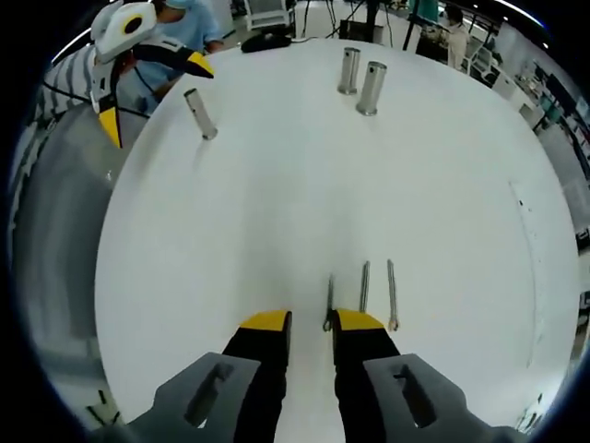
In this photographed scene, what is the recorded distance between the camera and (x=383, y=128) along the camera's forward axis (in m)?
0.183

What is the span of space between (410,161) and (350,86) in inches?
4.98

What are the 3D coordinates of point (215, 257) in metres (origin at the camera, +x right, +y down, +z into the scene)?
(-0.069, 0.025, 0.138)

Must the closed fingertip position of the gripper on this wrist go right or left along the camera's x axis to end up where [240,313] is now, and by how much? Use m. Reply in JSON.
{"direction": "left", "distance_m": 0.050}

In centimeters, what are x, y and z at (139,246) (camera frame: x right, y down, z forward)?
(-16.3, 2.2, 14.1)

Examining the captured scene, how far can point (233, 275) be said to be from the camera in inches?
5.22

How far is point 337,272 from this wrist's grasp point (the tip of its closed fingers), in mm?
35

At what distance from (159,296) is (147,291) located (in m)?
0.019

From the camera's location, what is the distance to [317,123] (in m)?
0.186

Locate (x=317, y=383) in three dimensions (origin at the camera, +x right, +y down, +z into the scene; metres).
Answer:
(0.009, 0.111, 0.103)

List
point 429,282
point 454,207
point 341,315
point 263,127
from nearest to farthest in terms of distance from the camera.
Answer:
point 341,315, point 429,282, point 454,207, point 263,127

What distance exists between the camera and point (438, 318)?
0.115 metres

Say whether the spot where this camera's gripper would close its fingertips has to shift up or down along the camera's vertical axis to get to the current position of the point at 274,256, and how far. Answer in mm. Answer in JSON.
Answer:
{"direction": "up", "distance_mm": 39}

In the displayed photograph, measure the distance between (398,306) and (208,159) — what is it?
21.4 cm

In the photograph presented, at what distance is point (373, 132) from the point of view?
18.1 cm

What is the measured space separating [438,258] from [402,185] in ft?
0.233

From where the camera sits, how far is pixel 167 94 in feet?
0.820

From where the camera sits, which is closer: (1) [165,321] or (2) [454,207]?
(1) [165,321]

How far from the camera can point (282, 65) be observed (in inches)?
9.76

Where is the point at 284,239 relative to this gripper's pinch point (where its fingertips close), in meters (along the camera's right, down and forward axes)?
(-0.019, -0.051, 0.016)

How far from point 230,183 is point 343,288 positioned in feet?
0.414

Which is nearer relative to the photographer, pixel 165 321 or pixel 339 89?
pixel 165 321

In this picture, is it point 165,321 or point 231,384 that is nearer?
point 231,384

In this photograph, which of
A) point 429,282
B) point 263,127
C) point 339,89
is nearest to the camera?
point 429,282

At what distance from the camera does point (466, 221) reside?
5.64 inches

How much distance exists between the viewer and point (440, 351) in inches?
4.11

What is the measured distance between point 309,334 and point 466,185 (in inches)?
8.41
